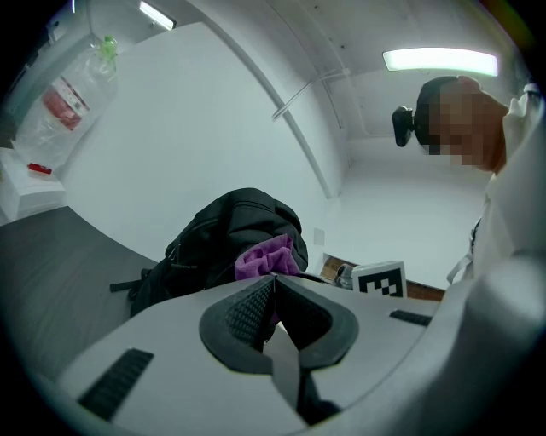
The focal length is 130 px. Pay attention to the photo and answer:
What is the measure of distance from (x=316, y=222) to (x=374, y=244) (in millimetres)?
740

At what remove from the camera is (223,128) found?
66.8 cm

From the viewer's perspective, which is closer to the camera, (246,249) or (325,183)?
(246,249)

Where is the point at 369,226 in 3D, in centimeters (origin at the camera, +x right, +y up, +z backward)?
(119.1, -16.9, -136.8)

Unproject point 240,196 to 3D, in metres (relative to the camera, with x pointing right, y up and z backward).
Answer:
(-0.069, 0.036, -0.268)

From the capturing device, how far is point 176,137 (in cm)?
51.0

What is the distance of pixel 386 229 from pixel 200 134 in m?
1.954

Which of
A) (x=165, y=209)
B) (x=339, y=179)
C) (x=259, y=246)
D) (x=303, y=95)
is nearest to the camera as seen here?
(x=259, y=246)

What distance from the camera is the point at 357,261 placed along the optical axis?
127.4 centimetres

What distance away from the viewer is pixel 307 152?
1.245 m

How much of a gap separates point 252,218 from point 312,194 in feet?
4.305

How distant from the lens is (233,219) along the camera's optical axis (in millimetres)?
227

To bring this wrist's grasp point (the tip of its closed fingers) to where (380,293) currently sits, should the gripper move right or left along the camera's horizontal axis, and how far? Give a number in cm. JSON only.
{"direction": "right", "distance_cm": 10.4}

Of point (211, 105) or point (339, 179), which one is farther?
point (339, 179)

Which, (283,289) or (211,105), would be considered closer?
(283,289)

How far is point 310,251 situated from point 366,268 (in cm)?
158.8

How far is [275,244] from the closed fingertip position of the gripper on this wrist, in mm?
94

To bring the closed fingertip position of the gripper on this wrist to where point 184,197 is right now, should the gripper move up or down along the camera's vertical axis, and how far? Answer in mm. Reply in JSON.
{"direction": "up", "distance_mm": 134}

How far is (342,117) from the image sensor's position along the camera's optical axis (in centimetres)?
151.7

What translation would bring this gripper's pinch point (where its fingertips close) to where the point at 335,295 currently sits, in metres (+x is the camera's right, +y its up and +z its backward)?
(0.032, 0.002, 0.041)

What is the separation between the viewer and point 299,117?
1032 mm

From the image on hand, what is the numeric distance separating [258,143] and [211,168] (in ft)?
1.290

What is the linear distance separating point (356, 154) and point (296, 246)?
235.1 cm

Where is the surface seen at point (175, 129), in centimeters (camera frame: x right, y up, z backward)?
(-49.6, 42.6, -49.5)

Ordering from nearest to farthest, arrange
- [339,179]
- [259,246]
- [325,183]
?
[259,246] → [325,183] → [339,179]

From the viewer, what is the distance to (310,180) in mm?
1371

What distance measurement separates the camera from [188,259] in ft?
0.767
